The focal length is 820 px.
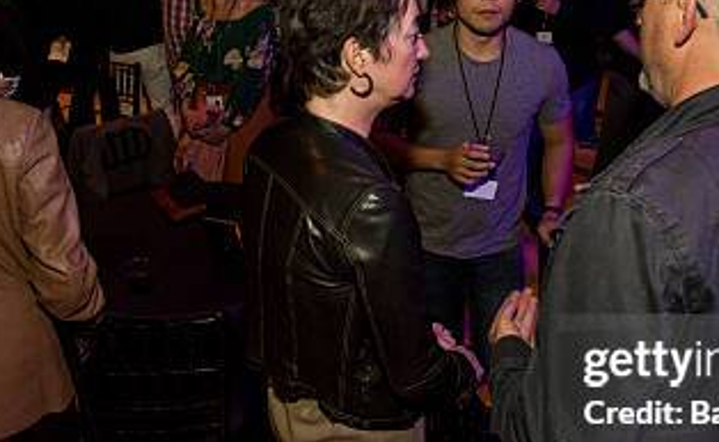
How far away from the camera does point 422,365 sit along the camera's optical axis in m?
1.65

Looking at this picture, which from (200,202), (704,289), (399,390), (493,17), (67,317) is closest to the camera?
(704,289)

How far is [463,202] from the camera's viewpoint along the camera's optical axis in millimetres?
2772

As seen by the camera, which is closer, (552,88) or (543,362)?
(543,362)

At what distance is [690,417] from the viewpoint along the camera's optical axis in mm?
1188

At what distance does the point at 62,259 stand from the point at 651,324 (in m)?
1.47

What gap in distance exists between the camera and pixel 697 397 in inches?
46.3

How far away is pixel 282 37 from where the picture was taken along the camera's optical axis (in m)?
1.83

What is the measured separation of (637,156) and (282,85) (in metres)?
0.93

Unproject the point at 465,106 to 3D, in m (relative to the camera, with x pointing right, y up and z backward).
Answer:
(0.37, 0.39, -2.77)

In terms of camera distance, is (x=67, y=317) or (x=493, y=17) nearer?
(x=67, y=317)

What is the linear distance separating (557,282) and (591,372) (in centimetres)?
15

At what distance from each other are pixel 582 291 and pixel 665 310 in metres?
0.12

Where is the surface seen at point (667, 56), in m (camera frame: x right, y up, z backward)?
(0.51, 0.27, -1.31)

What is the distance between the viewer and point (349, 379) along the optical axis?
1695mm

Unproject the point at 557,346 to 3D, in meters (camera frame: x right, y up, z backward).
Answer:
(0.30, -0.19, -1.20)

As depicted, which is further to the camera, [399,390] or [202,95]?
[202,95]

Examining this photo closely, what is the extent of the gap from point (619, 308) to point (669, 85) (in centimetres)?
42

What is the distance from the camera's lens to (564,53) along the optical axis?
5.72 m

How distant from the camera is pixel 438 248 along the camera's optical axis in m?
2.84

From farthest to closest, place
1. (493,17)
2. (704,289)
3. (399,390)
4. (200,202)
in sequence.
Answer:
(200,202) → (493,17) → (399,390) → (704,289)

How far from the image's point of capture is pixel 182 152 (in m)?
3.88

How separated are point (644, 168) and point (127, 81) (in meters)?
4.95
